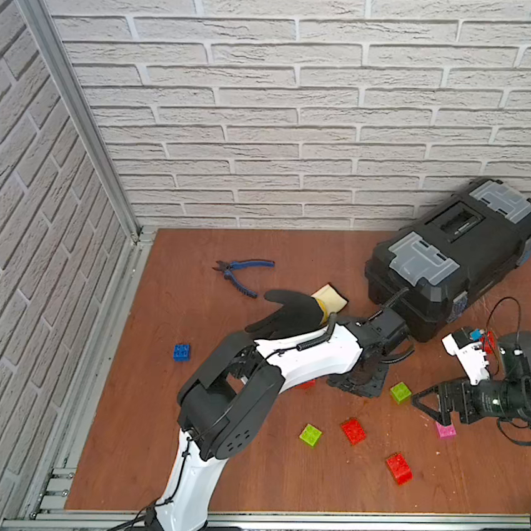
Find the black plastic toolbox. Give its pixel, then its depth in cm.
(418, 278), 90.5 cm
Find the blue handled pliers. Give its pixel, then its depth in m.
(228, 269), 1.125 m
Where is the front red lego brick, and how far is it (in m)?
(401, 471), 0.832 m
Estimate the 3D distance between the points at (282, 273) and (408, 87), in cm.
52.4
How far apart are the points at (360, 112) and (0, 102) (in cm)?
67.4
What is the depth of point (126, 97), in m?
0.974
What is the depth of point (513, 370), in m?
0.648
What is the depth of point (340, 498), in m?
0.813
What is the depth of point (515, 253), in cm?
102.4
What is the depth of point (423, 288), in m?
0.897
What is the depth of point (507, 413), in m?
0.673
